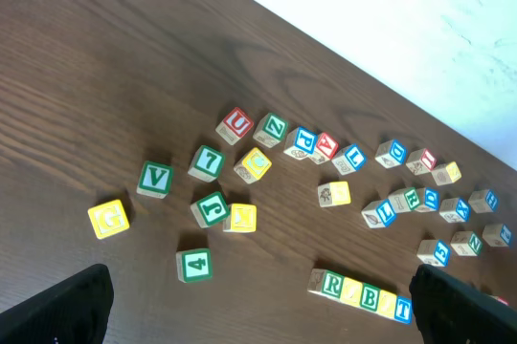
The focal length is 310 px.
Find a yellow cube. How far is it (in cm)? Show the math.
Location: (106, 214)
Edges: (103, 203), (114, 234)
Size in pixels = sqrt((114 - 103)^2 + (234 - 203)^2) = 33 px
Real size: about 3.1 cm
Depth = focal length * real size / size in pixels = 310 * 3.1 / 33 = 29.1 cm
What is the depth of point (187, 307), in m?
0.337
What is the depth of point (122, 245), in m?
0.324
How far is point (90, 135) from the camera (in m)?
0.335
